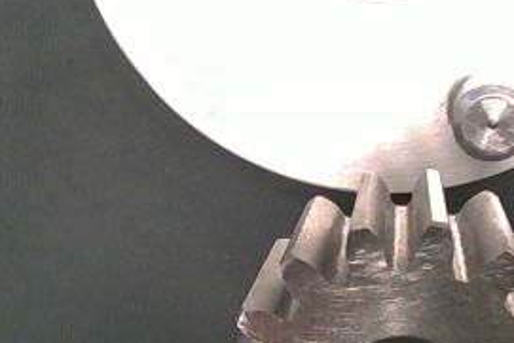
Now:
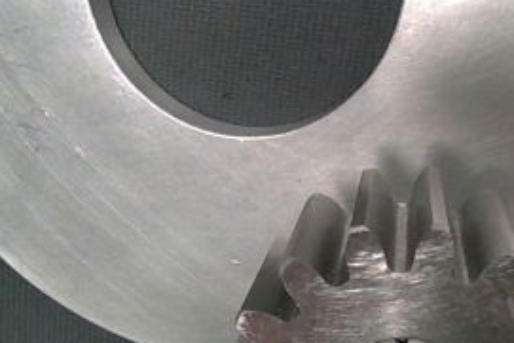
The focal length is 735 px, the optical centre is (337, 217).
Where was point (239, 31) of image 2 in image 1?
out of view
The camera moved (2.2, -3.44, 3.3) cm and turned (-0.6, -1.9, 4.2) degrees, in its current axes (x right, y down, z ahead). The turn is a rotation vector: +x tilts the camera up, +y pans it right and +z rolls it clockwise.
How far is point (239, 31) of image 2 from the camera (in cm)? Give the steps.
Same point in image 1: out of view, so can't triangulate
Depth by eye ≈ 11.7 cm
